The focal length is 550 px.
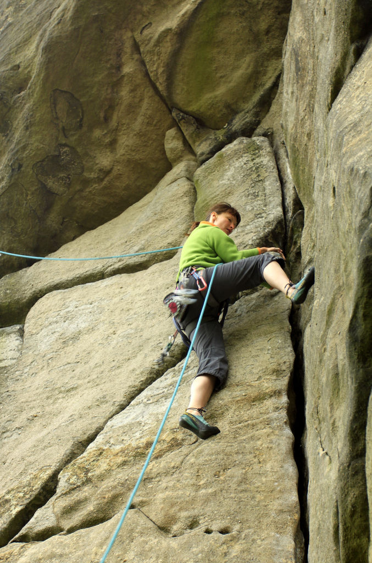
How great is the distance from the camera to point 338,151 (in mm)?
2535

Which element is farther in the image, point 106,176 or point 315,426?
point 106,176

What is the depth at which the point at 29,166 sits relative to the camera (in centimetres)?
706

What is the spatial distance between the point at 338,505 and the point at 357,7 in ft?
7.49

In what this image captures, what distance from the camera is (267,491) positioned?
2766mm

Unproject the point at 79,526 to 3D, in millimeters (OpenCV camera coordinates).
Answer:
(-600, 1378, 3123)

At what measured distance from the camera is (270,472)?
9.34ft

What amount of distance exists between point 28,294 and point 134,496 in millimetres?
3899

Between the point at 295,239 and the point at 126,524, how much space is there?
8.94ft

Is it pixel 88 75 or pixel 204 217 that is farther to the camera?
pixel 88 75

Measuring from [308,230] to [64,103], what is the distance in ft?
13.7

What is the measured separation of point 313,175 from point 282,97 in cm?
261

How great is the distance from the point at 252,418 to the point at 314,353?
1.83 ft

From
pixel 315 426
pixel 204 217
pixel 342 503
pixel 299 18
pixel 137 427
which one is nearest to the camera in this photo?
pixel 342 503

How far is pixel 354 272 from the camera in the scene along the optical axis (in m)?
2.00

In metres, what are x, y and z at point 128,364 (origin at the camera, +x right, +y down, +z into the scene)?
(-0.47, 0.67, 4.47)

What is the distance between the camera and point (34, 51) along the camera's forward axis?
6.91 m

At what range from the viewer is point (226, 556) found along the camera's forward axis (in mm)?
2498

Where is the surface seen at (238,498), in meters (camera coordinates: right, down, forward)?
(0.26, 1.08, 2.78)

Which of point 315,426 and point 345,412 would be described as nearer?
point 345,412

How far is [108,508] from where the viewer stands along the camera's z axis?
3.12 m

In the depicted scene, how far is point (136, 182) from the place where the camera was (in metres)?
7.23

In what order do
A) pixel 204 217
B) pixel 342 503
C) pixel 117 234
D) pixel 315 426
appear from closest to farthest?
pixel 342 503, pixel 315 426, pixel 204 217, pixel 117 234
